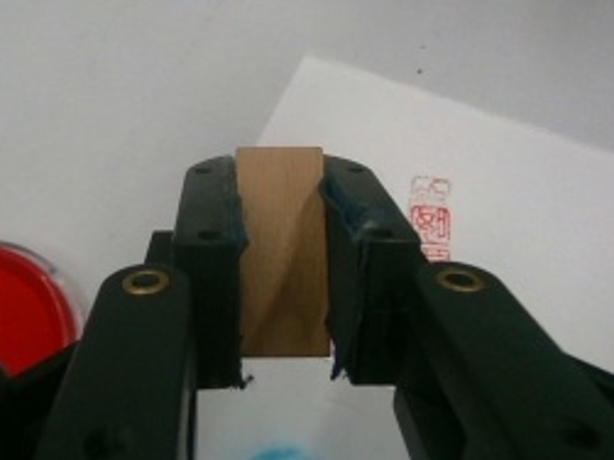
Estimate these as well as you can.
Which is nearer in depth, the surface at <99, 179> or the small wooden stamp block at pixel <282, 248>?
small wooden stamp block at pixel <282, 248>
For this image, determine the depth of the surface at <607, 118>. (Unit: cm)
20.2
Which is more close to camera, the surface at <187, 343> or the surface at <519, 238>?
surface at <187, 343>
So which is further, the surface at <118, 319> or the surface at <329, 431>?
surface at <329, 431>
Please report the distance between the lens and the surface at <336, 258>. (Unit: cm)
9.5
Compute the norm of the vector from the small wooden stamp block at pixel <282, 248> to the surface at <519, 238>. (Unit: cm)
11.3
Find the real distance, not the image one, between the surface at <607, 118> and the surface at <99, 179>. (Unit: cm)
18.5
